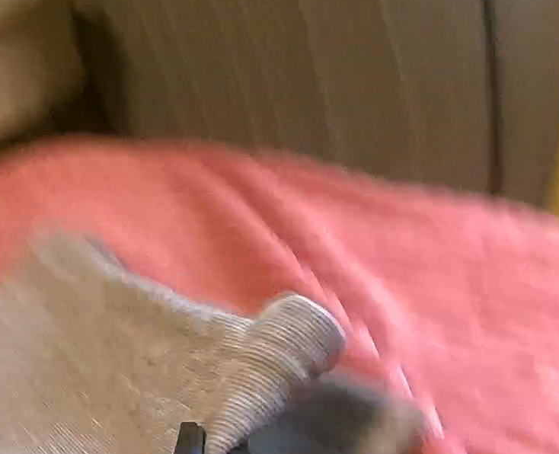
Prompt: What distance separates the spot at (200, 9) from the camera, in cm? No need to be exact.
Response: The spot at (200, 9) sits 125 cm from the camera.

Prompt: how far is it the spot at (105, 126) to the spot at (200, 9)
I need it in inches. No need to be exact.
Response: A straight line from the spot at (105, 126) to the spot at (200, 9) would be 24 in long.

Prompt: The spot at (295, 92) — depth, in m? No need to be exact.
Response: The spot at (295, 92) appears at a camera distance of 1.19 m.

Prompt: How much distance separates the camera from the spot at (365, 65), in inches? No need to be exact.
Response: The spot at (365, 65) is at a depth of 41 in.

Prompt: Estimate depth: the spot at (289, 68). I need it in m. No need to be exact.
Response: The spot at (289, 68) has a depth from the camera of 1.17 m.

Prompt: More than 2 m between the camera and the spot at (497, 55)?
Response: no

